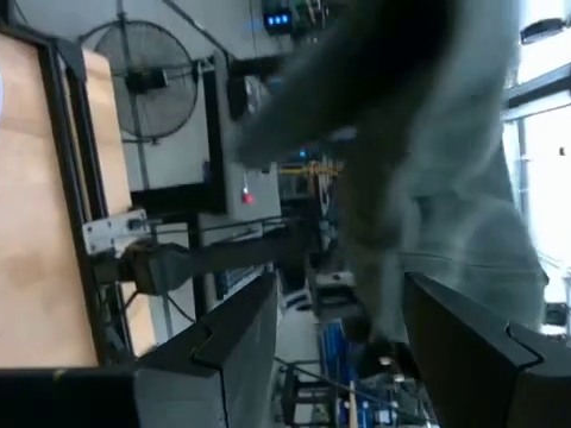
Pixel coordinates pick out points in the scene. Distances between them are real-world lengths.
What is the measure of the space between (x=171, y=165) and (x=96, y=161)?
2.179 metres

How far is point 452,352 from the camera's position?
0.076 meters

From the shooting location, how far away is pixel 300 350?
519.0 centimetres

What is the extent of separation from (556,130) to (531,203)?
77.5cm

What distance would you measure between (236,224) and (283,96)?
96.1 cm

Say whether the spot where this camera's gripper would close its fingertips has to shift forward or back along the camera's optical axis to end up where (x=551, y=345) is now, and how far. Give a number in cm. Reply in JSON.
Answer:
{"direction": "back", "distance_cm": 4.6}

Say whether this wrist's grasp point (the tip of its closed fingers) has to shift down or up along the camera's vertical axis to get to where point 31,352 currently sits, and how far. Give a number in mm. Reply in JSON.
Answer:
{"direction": "down", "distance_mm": 173}

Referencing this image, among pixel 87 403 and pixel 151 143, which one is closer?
pixel 87 403

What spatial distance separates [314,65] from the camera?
9.8 centimetres

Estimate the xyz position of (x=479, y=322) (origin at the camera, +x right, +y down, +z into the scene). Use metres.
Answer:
(0.037, 0.021, 0.072)

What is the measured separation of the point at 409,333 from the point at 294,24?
6.196 metres

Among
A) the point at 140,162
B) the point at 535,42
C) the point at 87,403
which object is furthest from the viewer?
the point at 535,42

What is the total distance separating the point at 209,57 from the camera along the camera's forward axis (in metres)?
1.087

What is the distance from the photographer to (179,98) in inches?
76.33

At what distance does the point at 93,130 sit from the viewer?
0.704 metres

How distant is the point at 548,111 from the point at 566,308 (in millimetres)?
2063

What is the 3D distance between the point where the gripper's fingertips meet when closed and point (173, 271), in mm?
568

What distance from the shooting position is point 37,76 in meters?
0.603

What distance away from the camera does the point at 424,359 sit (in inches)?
3.52

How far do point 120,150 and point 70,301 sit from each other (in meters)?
0.315

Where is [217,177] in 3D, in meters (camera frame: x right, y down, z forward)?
(-0.179, -0.096, 1.029)

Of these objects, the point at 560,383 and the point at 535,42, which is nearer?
the point at 560,383

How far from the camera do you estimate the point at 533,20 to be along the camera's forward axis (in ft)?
10.424

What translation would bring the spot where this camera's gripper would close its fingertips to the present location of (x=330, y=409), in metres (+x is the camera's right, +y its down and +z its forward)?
(0.573, 2.547, 4.877)

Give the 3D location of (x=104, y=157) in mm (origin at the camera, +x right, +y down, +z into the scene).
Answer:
(-340, -106, 737)

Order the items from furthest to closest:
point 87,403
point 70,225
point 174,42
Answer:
1. point 174,42
2. point 70,225
3. point 87,403

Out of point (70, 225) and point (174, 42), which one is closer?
point (70, 225)
